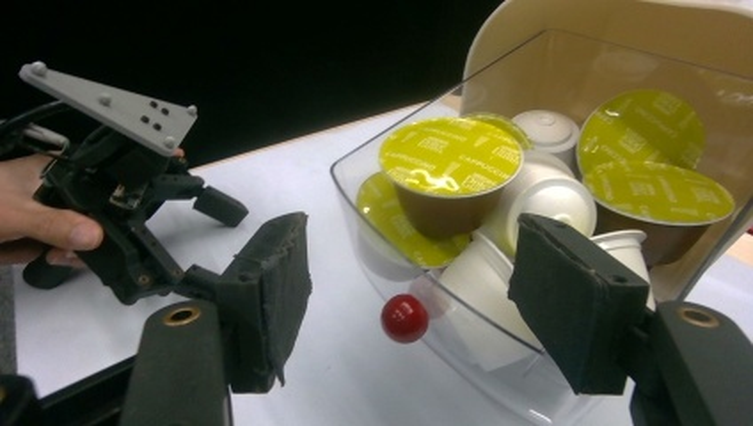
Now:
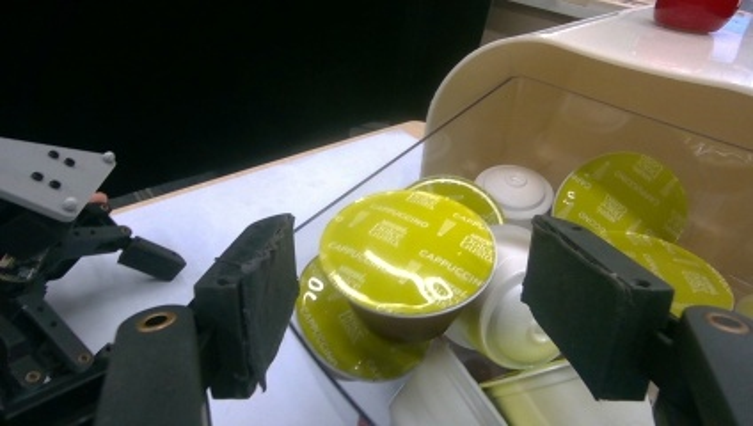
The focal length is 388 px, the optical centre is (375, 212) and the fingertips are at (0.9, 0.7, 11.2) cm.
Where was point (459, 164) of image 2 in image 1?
[494, 109]
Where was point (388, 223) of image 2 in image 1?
[433, 138]
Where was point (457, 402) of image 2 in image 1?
[489, 273]
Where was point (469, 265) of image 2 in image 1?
[499, 165]
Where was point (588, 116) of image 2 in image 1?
[620, 71]
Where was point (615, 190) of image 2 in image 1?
[635, 125]
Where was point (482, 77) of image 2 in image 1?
[515, 28]
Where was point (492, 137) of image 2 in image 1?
[525, 87]
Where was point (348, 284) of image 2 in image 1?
[403, 178]
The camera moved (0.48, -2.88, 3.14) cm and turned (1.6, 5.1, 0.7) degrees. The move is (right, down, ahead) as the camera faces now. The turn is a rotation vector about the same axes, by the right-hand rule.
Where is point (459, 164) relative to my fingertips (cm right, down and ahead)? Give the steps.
Same point in image 1: (494, 109)
Lens distortion: small
Without the rotation = (494, 109) rotated by (-1.6, -5.1, -0.7) degrees = (455, 122)
Shift in y = 122 − 164 = -42 px
Pixels from centre = 122 − 212 = -90 px
Depth = (focal length × move down − pixels from centre × move ahead) / shift = (388 × (-2.88) − (-90) × 3.14) / (-42) = (-1117.44 − (-282.6)) / (-42) = -834.84 / (-42) = 19.9 cm
Right of the camera = (x − centre x) × depth / focal length = (459 − 375) × 19.9 / 388 = 4.3 cm
Down from the camera = (y − centre y) × depth / focal length = (164 − 212) × 19.9 / 388 = -2.5 cm
Offset = (right, down, depth) − fingertips = (4.3, -2.5, 19.9) − (0.9, 0.7, 11.2) = (3.4, -3.2, 8.7) cm
Would closing now pinch that exact spot? no
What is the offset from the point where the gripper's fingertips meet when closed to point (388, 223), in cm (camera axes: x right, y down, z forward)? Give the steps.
Same point in image 1: (433, 138)
Lens distortion: small
Without the rotation = (433, 138) rotated by (-1.6, -5.1, -0.7) degrees = (397, 149)
Shift in y = 149 − 223 = -74 px
Pixels from centre = 149 − 212 = -63 px
Depth = (focal length × move down − pixels from centre × move ahead) / shift = (388 × (-2.88) − (-63) × 3.14) / (-74) = (-1117.44 − (-197.82)) / (-74) = -919.62 / (-74) = 12.4 cm
Right of the camera = (x − centre x) × depth / focal length = (388 − 375) × 12.4 / 388 = 0.4 cm
Down from the camera = (y − centre y) × depth / focal length = (223 − 212) × 12.4 / 388 = 0.4 cm
Offset = (right, down, depth) − fingertips = (0.4, 0.4, 12.4) − (0.9, 0.7, 11.2) = (-0.5, -0.3, 1.2) cm
Would closing now pinch that exact spot? maybe
